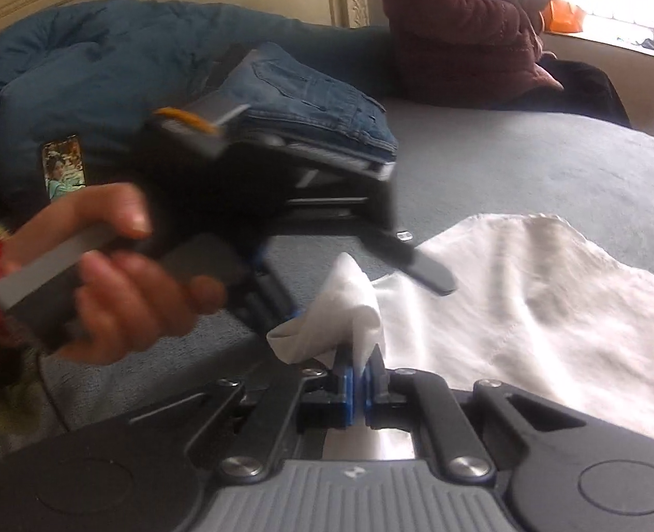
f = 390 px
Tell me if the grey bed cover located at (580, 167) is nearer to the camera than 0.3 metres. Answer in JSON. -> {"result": false}
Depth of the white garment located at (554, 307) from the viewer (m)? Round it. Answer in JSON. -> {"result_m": 0.24}
